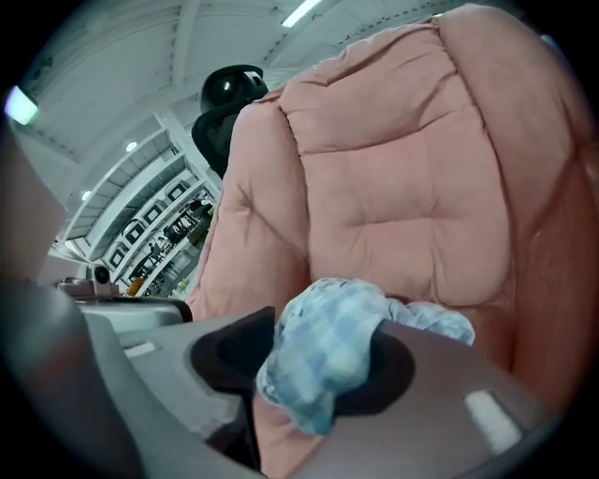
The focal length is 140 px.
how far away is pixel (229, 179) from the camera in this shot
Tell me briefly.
Maybe 272 mm.
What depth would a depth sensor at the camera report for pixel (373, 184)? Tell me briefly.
About 216 mm from the camera.
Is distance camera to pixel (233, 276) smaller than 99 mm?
No.
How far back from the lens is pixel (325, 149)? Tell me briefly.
246 mm, roughly.
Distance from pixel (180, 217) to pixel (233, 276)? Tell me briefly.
Approximately 3186 mm.
